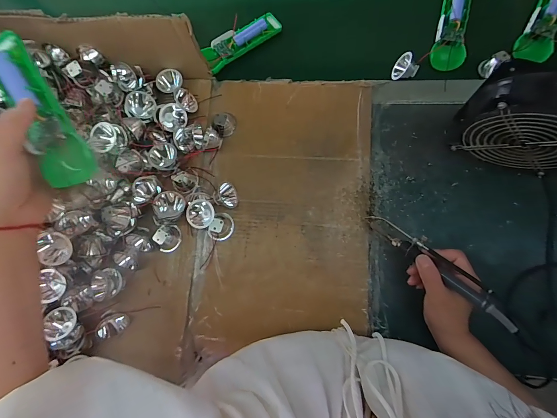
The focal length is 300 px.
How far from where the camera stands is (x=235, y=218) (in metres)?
0.471

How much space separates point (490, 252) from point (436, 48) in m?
0.307

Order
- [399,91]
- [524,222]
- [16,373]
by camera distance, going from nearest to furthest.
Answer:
[16,373], [524,222], [399,91]

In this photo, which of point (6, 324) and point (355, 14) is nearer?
point (6, 324)

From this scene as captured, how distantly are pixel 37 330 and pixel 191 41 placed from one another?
0.410 meters

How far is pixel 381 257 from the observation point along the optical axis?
0.431m

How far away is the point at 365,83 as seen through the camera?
480mm

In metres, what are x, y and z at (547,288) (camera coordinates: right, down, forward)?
(0.319, 0.095, 0.359)

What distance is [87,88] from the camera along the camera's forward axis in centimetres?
46.1

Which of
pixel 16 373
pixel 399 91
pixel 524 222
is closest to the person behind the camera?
pixel 16 373

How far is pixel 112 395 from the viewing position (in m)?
0.268

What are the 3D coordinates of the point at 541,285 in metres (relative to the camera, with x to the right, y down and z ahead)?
(0.312, 0.091, 0.359)

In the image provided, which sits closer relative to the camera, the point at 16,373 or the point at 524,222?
the point at 16,373

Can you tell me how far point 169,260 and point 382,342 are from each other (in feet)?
1.034

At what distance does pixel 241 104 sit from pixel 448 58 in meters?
0.325

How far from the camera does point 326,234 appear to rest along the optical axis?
448 mm

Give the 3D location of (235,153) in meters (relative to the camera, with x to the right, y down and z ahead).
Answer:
(-0.070, -0.092, 0.497)

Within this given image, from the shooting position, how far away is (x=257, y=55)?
0.692 meters

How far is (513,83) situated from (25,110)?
475mm

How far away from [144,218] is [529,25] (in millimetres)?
606

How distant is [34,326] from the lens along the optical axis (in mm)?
272

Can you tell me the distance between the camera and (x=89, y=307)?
42.7cm

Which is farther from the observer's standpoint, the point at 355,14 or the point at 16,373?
the point at 355,14
